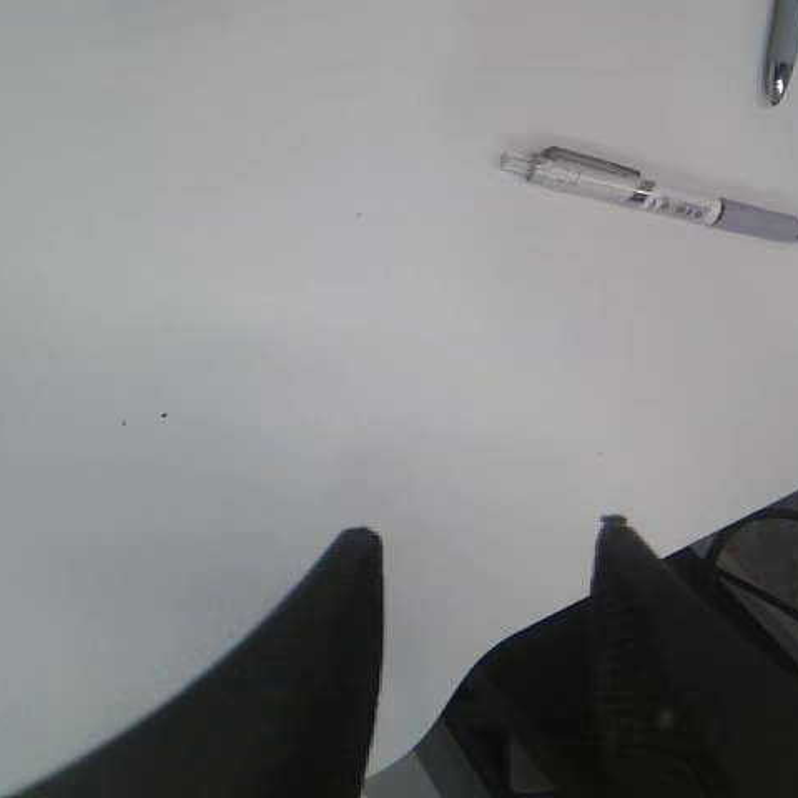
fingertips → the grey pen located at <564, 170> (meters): 0.23
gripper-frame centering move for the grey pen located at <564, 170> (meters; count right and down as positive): [0.03, -0.03]
